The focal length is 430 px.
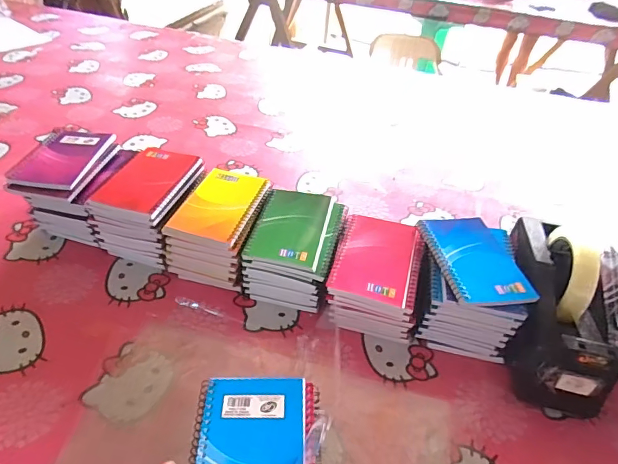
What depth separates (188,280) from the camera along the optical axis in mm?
528

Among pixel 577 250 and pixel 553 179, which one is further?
pixel 553 179

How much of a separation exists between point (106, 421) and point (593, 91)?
2.349 metres

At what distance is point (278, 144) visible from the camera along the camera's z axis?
794 millimetres

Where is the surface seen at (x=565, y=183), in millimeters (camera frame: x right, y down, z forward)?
(431, -82, 735)

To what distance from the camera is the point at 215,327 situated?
18.76 inches

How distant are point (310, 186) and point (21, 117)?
0.565 metres

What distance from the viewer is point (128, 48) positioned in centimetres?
109.1

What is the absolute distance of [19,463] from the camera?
35.9cm

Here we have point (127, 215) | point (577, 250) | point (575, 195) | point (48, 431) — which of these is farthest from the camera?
point (575, 195)

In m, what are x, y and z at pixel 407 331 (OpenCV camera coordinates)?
(0.107, 0.109, 0.474)

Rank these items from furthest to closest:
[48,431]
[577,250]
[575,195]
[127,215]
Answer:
[575,195] → [127,215] → [577,250] → [48,431]

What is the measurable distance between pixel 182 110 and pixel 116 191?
16.01 inches

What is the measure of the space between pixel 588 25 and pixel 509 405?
1801 millimetres

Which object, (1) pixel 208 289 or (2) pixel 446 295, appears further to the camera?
(1) pixel 208 289

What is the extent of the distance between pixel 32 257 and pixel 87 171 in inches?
5.02

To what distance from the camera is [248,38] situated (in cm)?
264.3

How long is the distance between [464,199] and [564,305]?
0.969ft

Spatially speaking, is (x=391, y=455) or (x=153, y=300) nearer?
(x=391, y=455)

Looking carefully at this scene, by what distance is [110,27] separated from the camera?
121.5 cm

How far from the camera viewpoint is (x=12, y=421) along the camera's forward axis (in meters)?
0.383

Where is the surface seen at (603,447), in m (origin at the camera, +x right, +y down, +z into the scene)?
(0.281, 0.207, 0.419)

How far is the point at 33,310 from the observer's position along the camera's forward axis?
0.471m
